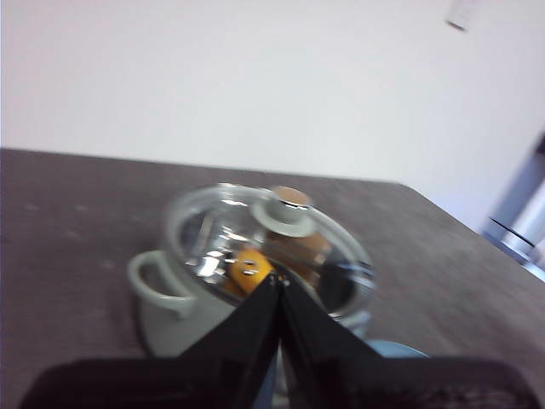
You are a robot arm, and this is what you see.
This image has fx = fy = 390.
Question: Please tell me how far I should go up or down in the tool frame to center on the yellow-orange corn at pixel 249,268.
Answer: down by 11.4 cm

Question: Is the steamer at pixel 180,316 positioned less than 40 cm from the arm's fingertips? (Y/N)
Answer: Y

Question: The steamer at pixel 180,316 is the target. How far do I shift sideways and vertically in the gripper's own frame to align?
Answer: left by 8.6 cm, down by 13.8 cm

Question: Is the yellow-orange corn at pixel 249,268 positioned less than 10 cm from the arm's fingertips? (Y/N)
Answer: N

